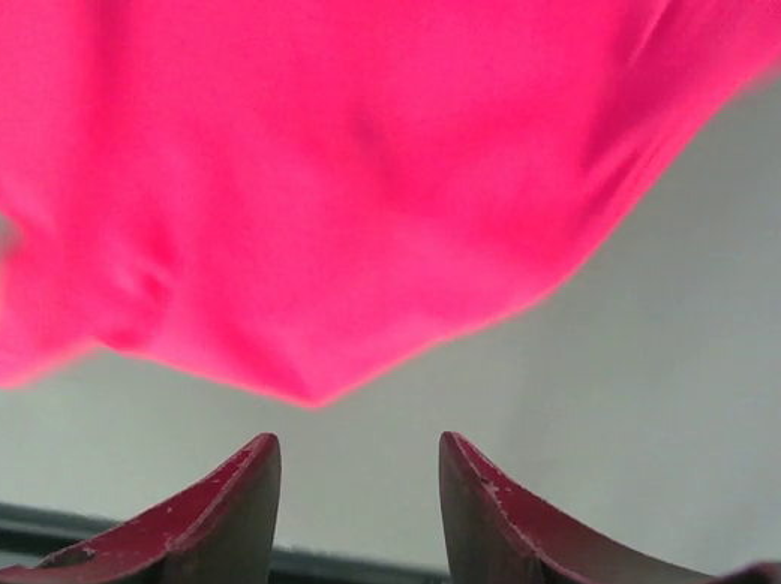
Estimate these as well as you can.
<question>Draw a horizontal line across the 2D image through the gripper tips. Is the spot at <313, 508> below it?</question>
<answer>Yes.</answer>
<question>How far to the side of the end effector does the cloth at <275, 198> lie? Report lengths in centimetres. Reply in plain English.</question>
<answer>Estimate: 2.9 centimetres to the left.</answer>
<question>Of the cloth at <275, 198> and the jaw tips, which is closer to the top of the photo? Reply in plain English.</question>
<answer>The cloth at <275, 198> is closer to the top edge than the jaw tips.</answer>
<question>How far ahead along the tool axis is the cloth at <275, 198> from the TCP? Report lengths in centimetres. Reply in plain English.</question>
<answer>Roughly 9.2 centimetres.</answer>
